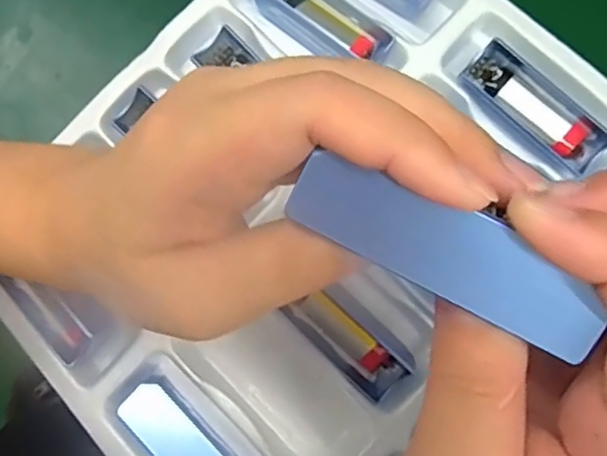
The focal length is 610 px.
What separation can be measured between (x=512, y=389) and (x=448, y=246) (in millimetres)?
37

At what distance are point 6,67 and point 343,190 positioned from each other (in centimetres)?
40.6

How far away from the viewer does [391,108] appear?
0.442 ft

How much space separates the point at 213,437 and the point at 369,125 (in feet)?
0.775

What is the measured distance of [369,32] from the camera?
12.84 inches

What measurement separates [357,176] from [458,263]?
3.3cm

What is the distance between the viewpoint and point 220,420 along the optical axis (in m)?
0.327

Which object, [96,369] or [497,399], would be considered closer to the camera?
[497,399]

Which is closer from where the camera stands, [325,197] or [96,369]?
[325,197]

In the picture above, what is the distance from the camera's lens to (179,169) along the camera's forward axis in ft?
0.486

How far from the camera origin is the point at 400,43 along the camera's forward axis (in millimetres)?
318

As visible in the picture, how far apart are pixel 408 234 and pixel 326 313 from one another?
0.164 meters

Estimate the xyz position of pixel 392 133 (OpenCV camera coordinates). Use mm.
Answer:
(19, -21, 136)

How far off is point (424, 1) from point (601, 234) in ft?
0.769

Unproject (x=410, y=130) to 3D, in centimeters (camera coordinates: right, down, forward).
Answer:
(2.4, -2.2, 13.6)

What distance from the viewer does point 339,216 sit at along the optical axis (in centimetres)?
15.3

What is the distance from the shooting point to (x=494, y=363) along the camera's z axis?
15.7cm

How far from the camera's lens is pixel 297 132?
13.9 centimetres

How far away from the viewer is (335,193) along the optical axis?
151mm

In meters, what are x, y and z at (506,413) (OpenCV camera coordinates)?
(0.048, 0.043, 0.159)
